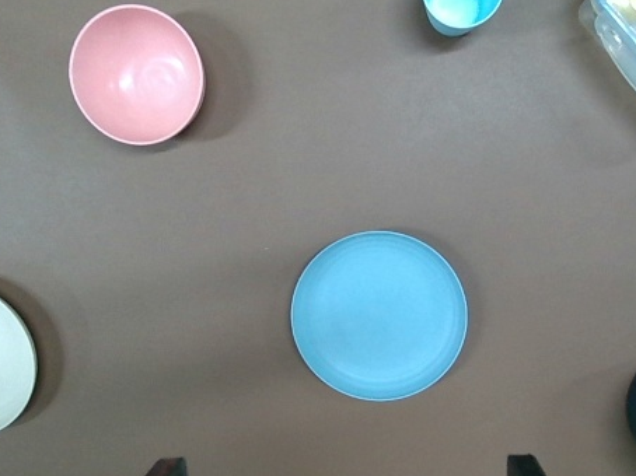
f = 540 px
Teleop here, how wide is the light blue plate at (x=377, y=315) so I can set the jaws?
1: 4.6 cm 2: 7.6 cm 3: 20.3 cm 4: 12.4 cm
Answer:
3
